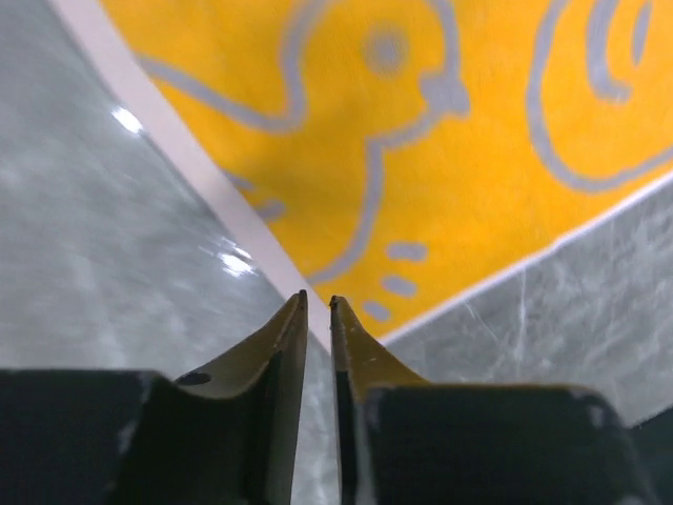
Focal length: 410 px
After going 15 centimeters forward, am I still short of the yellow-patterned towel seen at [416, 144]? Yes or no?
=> no
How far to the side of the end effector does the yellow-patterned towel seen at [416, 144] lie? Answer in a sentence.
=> The arm's lateral step to align the jaws with the yellow-patterned towel seen at [416, 144] is 2 inches right.
